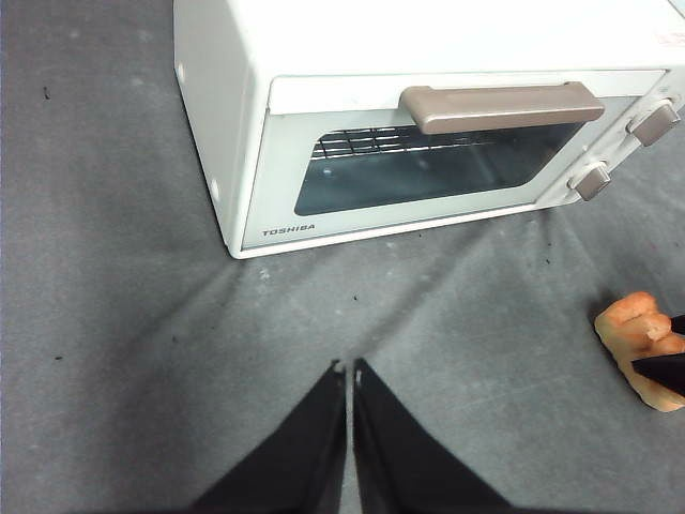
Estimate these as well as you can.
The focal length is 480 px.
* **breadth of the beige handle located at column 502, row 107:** 26 mm
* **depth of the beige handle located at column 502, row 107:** 276 mm
